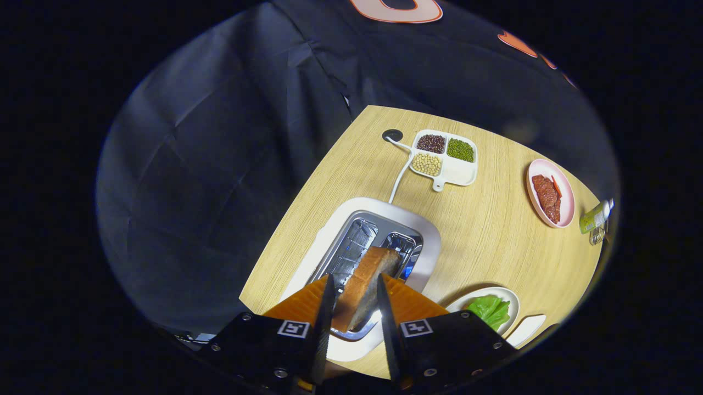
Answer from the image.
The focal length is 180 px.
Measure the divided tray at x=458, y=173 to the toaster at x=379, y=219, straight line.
10.4 in
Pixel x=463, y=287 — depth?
9.8 in
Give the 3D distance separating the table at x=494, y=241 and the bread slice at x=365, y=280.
11.9 in
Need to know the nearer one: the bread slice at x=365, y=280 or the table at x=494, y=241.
the bread slice
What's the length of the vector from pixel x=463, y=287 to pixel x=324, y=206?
13.9 in
